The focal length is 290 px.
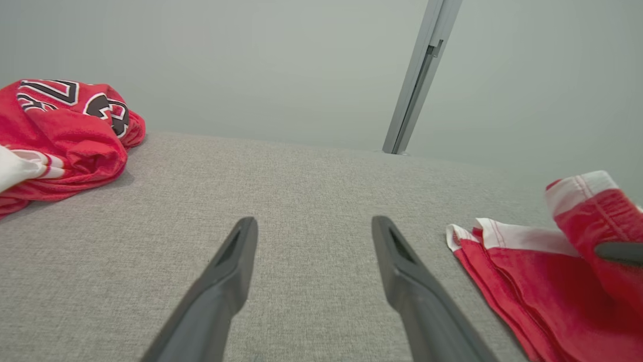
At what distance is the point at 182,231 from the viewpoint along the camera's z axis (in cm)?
21.9

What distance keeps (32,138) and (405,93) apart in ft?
2.06

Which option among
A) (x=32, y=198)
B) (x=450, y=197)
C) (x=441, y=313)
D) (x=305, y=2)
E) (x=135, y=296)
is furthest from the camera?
(x=305, y=2)

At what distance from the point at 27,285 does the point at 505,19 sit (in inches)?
31.49

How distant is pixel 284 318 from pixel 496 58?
2.317ft

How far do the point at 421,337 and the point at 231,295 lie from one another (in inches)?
1.95

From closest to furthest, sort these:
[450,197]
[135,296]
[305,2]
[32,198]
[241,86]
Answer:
[135,296], [32,198], [450,197], [305,2], [241,86]

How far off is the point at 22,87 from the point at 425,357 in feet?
1.21

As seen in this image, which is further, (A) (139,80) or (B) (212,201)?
(A) (139,80)

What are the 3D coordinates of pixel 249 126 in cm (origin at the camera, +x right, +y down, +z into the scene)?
(-16.6, -12.4, 67.1)

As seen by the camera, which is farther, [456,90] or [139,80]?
[456,90]

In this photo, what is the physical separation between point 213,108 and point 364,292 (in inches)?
22.26

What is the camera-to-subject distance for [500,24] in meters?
0.60

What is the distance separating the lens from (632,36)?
62.2 cm

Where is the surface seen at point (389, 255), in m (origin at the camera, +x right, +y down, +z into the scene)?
(0.019, 0.021, 0.082)

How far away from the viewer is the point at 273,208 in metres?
0.26

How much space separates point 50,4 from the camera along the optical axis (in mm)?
497

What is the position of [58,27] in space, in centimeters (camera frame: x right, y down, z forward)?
(-48.9, -28.5, 52.1)

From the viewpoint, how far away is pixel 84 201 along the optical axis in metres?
0.23

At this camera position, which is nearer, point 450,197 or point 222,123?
point 450,197

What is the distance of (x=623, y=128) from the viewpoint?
2.490ft

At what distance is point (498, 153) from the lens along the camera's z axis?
78.0 centimetres

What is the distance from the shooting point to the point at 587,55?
0.64 meters
